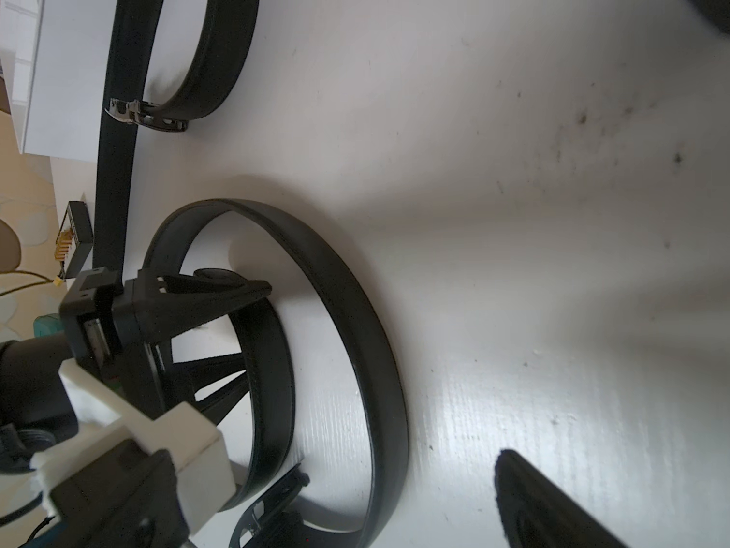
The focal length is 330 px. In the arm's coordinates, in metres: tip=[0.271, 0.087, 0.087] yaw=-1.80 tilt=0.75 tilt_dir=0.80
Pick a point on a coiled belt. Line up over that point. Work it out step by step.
Coiled belt: pixel (385, 387)
Where the gripper would land: (434, 383)
Error right in the image ≈ -0.020 m
Error up in the image ≈ -0.004 m
Image right, in the arm's axes = (cos(yaw), sin(yaw)) = (cos(-1.80), sin(-1.80)) = (-0.227, -0.974)
Image up, in the arm's axes = (-sin(yaw), cos(yaw)) = (0.974, -0.227)
Move = error right * image right + error up * image up = -0.020 * (-0.227, -0.974) + (-0.004) * (0.974, -0.227) = (0.001, 0.020) m
Target = tip + move = (0.271, 0.087) + (0.001, 0.020) = (0.272, 0.107) m
Distance to move = sqrt(0.001^2 + 0.020^2) = 0.02002 m
Lined up before the move (within 0.02 m)? 0.02002 >= 0.02, so no
